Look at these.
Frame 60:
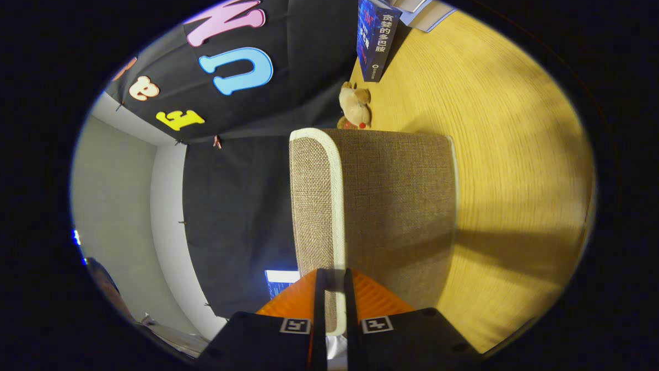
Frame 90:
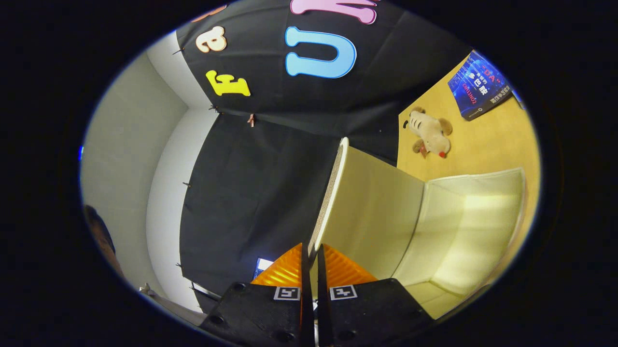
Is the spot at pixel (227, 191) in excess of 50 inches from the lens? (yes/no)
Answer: No
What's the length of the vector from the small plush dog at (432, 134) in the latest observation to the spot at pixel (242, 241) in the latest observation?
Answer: My estimate is 48.0 inches.
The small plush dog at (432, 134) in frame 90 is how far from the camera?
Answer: The camera is 13.8 inches from the small plush dog at (432, 134) in frame 90.
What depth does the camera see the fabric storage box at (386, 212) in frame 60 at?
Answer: Estimated at 5.7 inches.
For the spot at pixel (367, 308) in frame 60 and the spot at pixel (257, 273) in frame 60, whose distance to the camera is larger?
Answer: My answer is the spot at pixel (257, 273) in frame 60.
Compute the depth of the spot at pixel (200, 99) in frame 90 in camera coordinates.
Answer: Depth: 48.9 inches.
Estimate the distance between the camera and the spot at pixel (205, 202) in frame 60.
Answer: It's about 46.8 inches away.
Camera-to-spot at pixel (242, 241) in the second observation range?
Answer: Approximately 37.4 inches.
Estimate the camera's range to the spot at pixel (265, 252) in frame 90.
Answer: Around 36.4 inches.
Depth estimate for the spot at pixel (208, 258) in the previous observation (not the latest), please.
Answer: About 43.7 inches.
